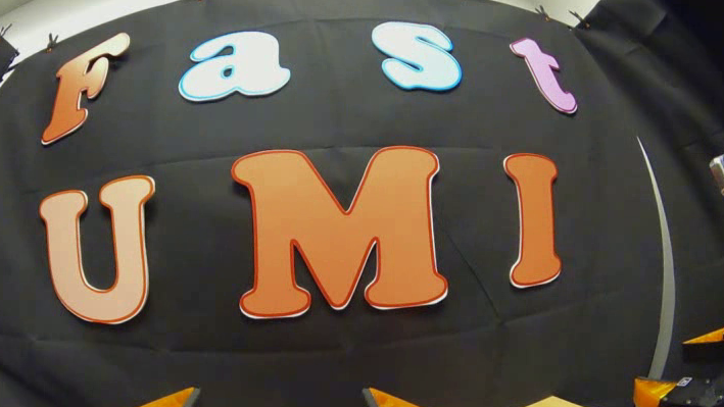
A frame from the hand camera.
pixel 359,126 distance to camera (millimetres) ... 499
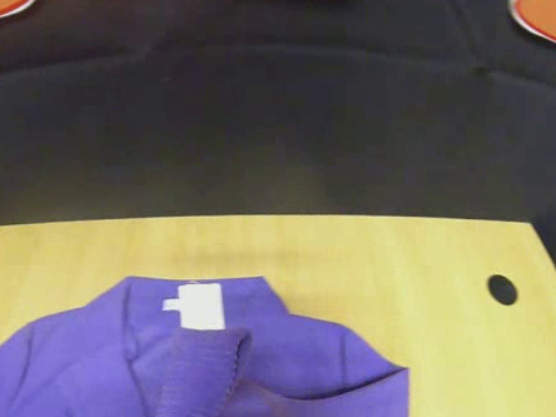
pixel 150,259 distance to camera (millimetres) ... 513
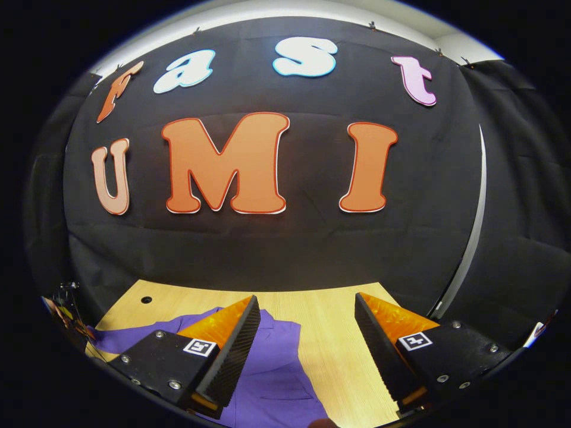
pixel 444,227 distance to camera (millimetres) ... 566
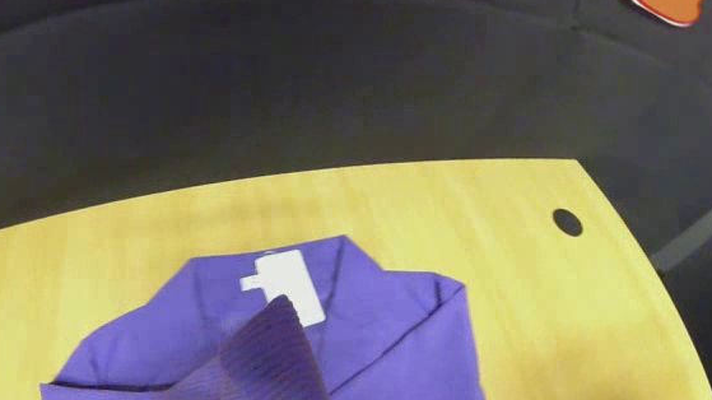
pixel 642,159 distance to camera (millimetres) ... 501
